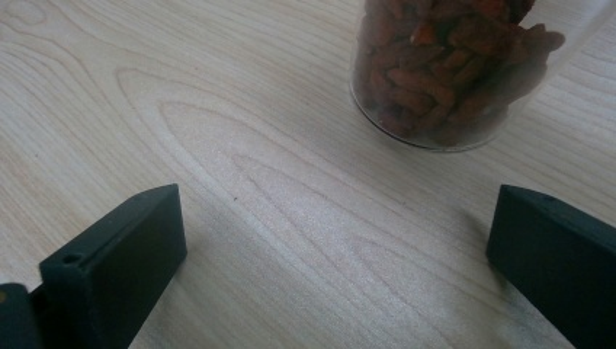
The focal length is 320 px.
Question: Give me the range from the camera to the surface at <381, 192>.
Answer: roughly 99 millimetres

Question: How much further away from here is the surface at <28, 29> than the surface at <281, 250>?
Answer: roughly 44 millimetres

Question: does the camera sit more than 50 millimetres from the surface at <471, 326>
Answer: yes

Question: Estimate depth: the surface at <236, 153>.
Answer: roughly 106 millimetres

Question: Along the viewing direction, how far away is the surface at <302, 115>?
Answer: roughly 113 millimetres

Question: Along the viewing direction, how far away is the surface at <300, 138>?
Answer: roughly 108 millimetres

